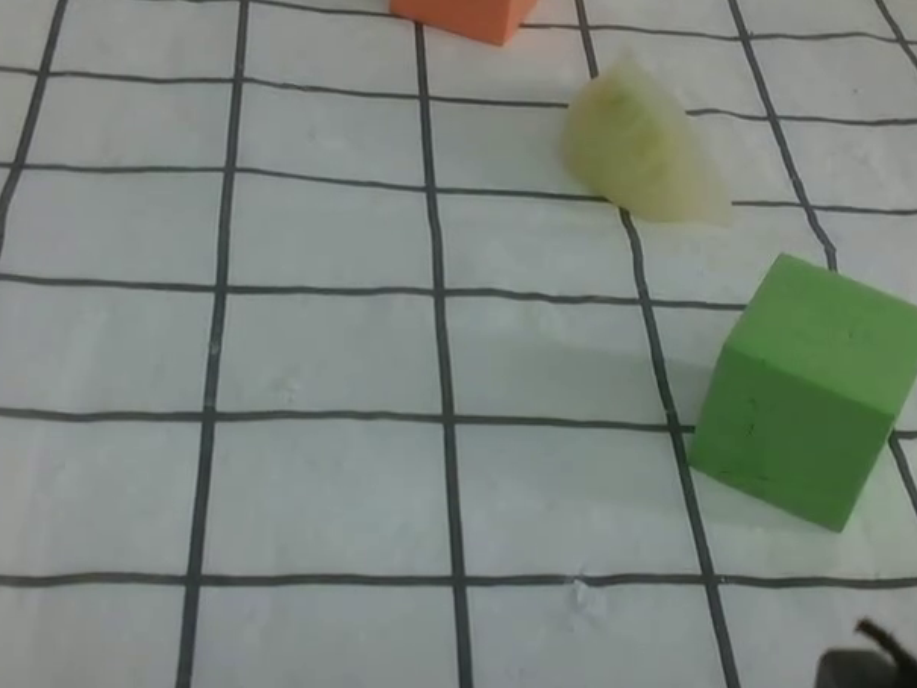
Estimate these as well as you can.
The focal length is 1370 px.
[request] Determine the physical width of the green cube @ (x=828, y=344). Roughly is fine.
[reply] Best guess: 3 cm.
